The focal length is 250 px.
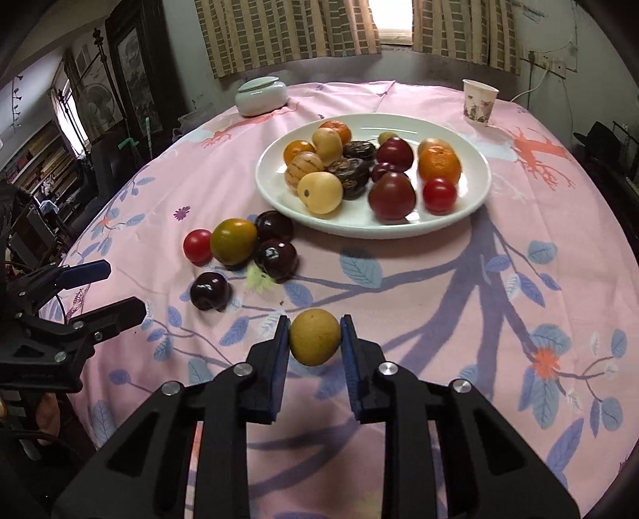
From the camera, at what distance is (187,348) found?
15.9cm

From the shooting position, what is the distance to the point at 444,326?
0.465 feet

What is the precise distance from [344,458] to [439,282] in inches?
5.27

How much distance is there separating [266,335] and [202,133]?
560 mm

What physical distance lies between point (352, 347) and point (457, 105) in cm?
58.7

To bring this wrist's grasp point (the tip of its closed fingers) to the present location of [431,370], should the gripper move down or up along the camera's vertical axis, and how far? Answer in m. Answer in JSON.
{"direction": "down", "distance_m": 0.029}

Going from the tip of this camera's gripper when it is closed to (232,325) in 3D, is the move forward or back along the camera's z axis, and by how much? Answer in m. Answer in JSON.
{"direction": "forward", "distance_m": 0.038}

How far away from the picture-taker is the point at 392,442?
0.152 ft

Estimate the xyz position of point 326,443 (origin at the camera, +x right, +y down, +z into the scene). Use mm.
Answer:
(5, 100, 107)

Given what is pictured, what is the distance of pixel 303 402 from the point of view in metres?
0.126

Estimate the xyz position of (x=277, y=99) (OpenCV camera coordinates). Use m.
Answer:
(-0.096, -0.398, 0.505)

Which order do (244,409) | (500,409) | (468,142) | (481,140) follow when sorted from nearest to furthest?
(244,409), (500,409), (468,142), (481,140)

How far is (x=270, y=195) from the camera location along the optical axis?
0.216m

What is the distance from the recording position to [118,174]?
1.421 m

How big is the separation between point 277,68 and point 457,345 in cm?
140.3

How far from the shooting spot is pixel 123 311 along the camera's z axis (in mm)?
110

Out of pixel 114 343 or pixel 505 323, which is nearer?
pixel 505 323

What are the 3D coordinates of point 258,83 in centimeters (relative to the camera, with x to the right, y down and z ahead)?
(-14.1, -43.2, 47.2)

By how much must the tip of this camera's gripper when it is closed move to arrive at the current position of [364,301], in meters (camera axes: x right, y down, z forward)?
(0.032, -0.008, 0.037)

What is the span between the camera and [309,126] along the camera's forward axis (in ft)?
1.012

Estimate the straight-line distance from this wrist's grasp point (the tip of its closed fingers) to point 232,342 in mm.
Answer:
69

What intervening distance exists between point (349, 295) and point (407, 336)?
0.165ft

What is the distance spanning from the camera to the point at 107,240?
284mm

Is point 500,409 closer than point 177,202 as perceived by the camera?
Yes

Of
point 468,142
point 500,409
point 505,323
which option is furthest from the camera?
point 468,142

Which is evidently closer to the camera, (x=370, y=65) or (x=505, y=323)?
(x=505, y=323)

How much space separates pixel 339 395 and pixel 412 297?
0.271 ft
